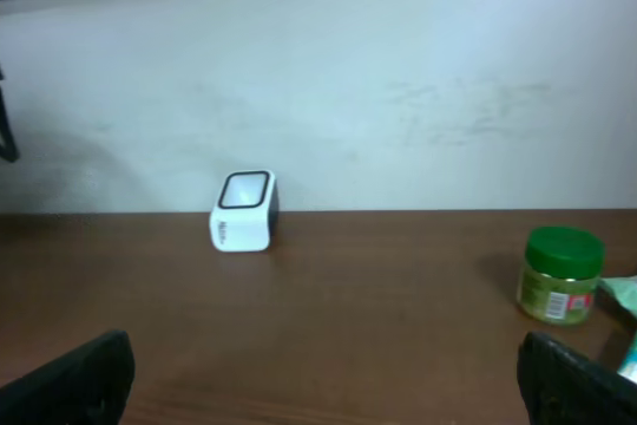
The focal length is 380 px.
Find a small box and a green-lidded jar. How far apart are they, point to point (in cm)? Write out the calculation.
Small box: pixel (247, 207), depth ≈ 57.6 cm
Green-lidded jar: pixel (558, 282), depth ≈ 36.6 cm
Offset in the image plane ≈ 34.8 cm
Depth offset = 57.6 - 36.6 = 21.0 cm
Straight-line distance = sqrt(offset in the image plane^2 + depth offset^2) = sqrt(34.8^2 + 21.0^2) = 40.6 cm
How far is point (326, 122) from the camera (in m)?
0.62
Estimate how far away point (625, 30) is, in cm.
49.2
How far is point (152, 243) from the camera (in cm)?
64.5
